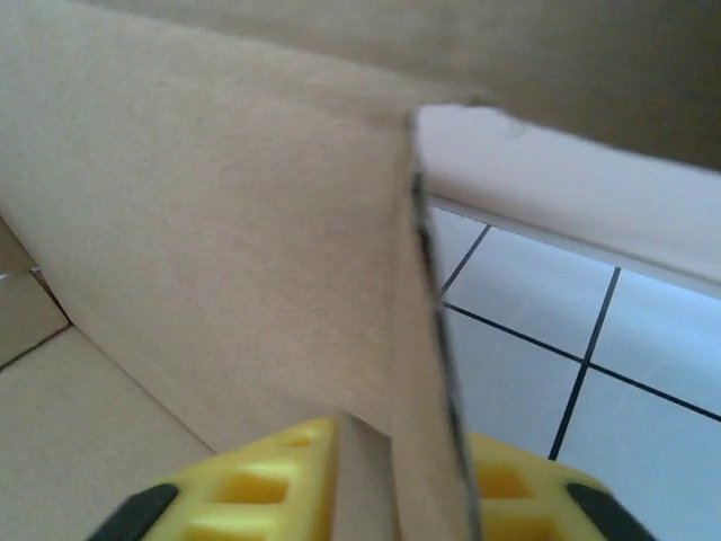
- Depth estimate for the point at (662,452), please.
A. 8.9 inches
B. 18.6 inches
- A
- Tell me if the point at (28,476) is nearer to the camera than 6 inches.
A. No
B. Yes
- A
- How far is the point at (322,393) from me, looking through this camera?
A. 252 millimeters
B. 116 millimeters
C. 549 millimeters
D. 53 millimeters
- B
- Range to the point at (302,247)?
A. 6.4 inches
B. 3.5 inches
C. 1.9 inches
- B
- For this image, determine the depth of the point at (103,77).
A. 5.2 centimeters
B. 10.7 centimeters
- B
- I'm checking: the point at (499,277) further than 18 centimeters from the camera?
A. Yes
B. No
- A
